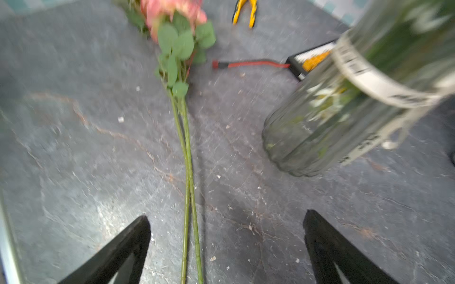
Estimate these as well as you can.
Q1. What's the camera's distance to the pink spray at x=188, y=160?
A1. 223 millimetres

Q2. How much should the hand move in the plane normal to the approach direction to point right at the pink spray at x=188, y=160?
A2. 51 millimetres left and 38 millimetres down

